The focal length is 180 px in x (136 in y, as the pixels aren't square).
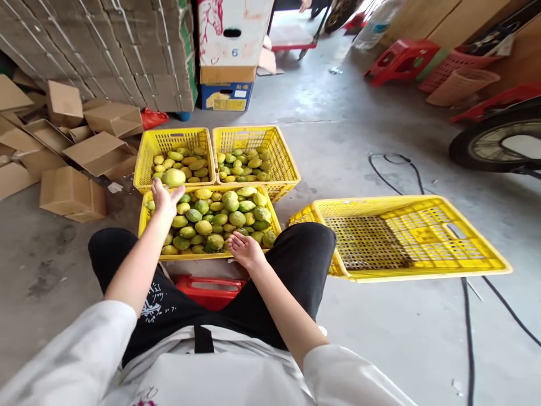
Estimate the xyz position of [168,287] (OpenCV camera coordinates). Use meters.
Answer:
(-0.254, 0.296, 0.396)

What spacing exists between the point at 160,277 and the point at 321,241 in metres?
0.415

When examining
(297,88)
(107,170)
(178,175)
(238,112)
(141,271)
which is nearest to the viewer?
(141,271)

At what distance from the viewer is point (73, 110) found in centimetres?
61.5

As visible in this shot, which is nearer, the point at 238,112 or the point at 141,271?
the point at 141,271

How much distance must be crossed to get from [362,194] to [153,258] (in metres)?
1.179

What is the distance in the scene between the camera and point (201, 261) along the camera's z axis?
73.1 cm

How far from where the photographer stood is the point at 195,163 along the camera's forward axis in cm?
83.6

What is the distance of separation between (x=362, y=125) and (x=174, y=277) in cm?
184.3

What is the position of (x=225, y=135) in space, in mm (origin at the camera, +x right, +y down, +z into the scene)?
(-243, -496, 955)

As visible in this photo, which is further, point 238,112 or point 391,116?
point 391,116

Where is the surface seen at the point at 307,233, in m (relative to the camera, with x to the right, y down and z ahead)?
(0.074, 0.089, 0.451)

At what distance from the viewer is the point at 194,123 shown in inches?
47.61

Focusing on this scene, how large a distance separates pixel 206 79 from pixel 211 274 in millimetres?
1449

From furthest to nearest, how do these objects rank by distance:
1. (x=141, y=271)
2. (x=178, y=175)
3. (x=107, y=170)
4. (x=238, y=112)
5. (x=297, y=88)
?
(x=297, y=88), (x=238, y=112), (x=107, y=170), (x=178, y=175), (x=141, y=271)

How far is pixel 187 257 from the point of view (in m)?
0.503

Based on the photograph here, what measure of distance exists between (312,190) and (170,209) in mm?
885

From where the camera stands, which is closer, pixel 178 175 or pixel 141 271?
pixel 141 271

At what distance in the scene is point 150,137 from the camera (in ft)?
2.529

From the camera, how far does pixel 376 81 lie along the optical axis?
196.7 centimetres

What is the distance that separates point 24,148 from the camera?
587 mm

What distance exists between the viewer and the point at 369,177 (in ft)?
4.301

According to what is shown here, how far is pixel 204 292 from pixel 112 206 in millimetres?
744
